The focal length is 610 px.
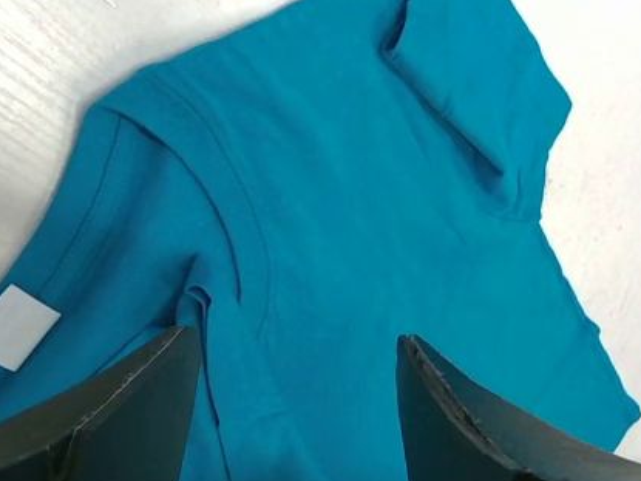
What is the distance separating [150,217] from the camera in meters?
0.232

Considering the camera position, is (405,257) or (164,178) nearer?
(164,178)

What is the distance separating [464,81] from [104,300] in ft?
0.688

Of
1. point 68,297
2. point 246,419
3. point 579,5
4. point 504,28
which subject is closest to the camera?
point 68,297

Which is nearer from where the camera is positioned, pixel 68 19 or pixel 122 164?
pixel 68 19

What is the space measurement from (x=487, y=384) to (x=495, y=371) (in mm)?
11

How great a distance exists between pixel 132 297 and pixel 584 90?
0.332m

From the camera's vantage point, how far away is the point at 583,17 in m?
0.389

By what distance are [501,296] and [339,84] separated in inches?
8.23

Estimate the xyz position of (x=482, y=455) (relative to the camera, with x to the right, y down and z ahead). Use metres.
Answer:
(0.020, 0.027, 0.075)

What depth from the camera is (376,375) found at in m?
0.348

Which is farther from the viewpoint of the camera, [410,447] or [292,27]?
[292,27]

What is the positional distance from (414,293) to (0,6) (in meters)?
0.247

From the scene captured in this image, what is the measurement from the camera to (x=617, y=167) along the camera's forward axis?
1.558 feet

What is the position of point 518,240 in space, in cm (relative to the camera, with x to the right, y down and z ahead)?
(13.2, 0.0, 40.6)

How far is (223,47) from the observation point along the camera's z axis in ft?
0.761

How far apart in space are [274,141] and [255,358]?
0.328 ft

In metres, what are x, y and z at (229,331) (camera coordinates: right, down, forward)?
(-0.040, 0.040, 0.263)

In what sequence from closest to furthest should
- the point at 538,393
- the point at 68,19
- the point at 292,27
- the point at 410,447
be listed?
the point at 410,447, the point at 68,19, the point at 292,27, the point at 538,393

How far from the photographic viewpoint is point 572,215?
0.448m

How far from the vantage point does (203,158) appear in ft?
0.781

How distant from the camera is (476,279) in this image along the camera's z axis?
38.7 centimetres

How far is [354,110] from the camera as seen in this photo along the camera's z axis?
28.4 cm
